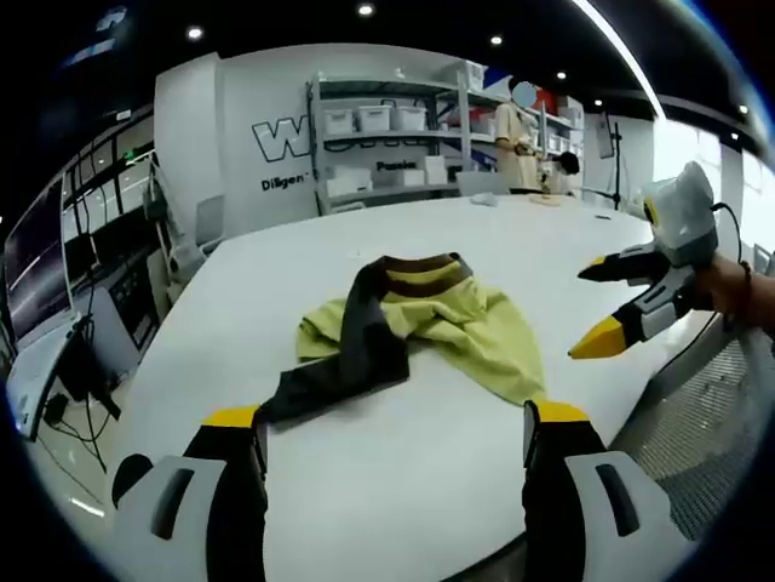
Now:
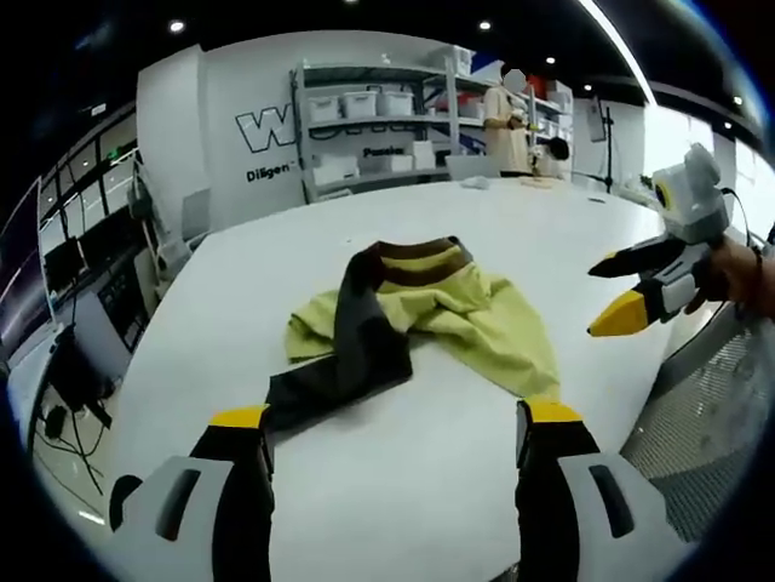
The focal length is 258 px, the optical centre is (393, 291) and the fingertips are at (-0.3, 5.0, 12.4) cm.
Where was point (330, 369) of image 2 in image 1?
[335, 368]
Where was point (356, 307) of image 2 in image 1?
[361, 313]
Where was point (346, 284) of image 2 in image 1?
[354, 293]
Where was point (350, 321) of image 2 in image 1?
[355, 326]
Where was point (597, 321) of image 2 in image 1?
[577, 346]
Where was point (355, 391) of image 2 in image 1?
[356, 387]
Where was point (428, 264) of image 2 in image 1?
[429, 278]
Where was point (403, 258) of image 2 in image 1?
[407, 272]
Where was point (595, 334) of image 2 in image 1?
[574, 356]
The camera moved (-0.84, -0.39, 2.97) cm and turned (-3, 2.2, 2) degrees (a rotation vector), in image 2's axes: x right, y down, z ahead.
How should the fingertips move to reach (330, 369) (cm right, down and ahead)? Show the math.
Match in image 1: (335, 368)
Lens distortion: small
Without the rotation = (335, 368) rotated by (3, -2.2, -2) degrees = (328, 356)
Disparity in y = 356 - 369 = -13 px
Pixels from centre = 356 - 291 = 65 px
Depth = (focal length · move down - pixels from centre · move ahead) / disparity = (258 · (-0.39) - 65 · 2.97) / (-13) = (-100.62 - 193.05) / (-13) = -293.67 / (-13) = 22.6 cm
Right of the camera ≈ -5.8 cm
Down from the camera ≈ 7.2 cm
Offset = (right, down, depth) - fingertips = (-5.8, 7.2, 22.6) - (-0.3, 5.0, 12.4) = (-5.5, 2.2, 10.2) cm
If I closed now, would that point be between the fingertips? no
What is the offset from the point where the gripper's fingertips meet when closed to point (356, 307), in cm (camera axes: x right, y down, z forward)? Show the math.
Match in image 1: (361, 313)
Lens distortion: small
Without the rotation = (361, 313) rotated by (3, -2.2, -2) degrees = (352, 301)
Disparity in y = 301 - 307 = -6 px, too small to triangulate
Estimated depth ≈ 23.4 cm
Right of the camera = (x - centre x) · depth / focal length = (356 - 393) · 23.4 / 258 = -3.4 cm
Down from the camera = (y - centre y) · depth / focal length = (307 - 291) · 23.4 / 258 = 1.5 cm
Offset = (right, down, depth) - fingertips = (-3.4, 1.5, 23.4) - (-0.3, 5.0, 12.4) = (-3.1, -3.5, 11.0) cm
If I closed now, would that point be between the fingertips? no
